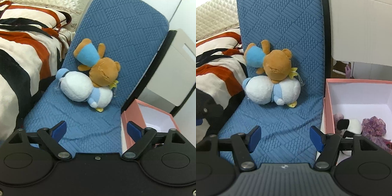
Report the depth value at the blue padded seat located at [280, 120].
18.5 inches
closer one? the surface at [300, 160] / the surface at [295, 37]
the surface at [300, 160]
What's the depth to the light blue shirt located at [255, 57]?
17.8 inches
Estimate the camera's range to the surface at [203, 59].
23.7 inches
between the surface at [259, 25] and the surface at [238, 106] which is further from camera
the surface at [238, 106]
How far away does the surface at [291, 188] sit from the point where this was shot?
1.7 inches
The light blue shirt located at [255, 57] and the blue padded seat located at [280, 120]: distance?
10.2 inches
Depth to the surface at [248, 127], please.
17.7 inches
